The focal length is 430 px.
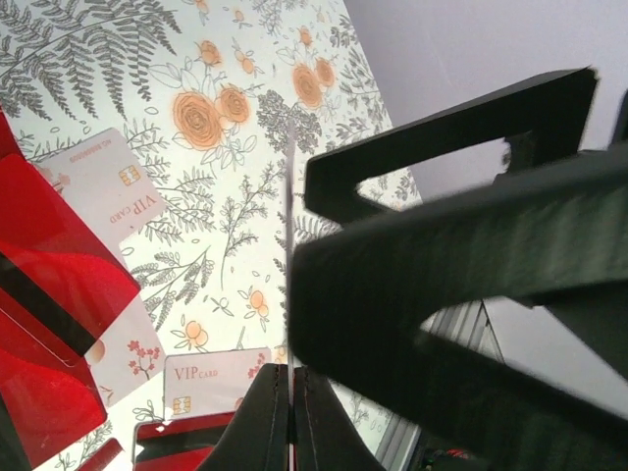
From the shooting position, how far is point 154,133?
0.252 m

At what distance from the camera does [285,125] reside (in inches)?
14.08

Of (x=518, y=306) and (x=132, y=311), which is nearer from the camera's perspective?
(x=132, y=311)

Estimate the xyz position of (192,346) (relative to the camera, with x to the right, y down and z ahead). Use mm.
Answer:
(-73, 66, 249)

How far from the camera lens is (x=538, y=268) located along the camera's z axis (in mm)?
43

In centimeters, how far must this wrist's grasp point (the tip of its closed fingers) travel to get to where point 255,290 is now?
20.5

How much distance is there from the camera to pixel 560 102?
11.2 centimetres

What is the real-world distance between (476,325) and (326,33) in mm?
449

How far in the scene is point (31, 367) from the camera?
0.586 ft

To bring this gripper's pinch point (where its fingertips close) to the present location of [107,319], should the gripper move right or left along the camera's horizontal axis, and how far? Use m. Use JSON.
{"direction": "left", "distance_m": 0.100}

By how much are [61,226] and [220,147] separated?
0.126m

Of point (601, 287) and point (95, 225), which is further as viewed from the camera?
point (95, 225)

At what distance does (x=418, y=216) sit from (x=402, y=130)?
7.0 centimetres

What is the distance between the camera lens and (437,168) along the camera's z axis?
578mm

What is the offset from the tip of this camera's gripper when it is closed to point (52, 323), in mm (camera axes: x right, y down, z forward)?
(-116, 6, 92)

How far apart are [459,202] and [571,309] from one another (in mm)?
91

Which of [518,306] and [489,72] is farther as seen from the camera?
[518,306]

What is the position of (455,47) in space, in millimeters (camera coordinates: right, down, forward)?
(165, -221, 508)

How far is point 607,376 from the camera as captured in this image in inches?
24.44

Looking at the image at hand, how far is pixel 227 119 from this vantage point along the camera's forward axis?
0.303 m

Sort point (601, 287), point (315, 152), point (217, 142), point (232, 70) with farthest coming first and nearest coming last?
point (315, 152)
point (232, 70)
point (217, 142)
point (601, 287)

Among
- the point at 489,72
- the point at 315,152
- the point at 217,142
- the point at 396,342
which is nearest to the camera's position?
the point at 396,342

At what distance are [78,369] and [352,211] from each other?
0.528 feet

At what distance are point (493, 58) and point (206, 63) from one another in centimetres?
35.3

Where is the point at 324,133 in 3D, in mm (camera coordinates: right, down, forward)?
(9, -96, 404)

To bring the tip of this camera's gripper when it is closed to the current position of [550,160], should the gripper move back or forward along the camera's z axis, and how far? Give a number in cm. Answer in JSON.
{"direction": "forward", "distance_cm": 2.1}

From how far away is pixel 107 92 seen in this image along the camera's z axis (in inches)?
9.10
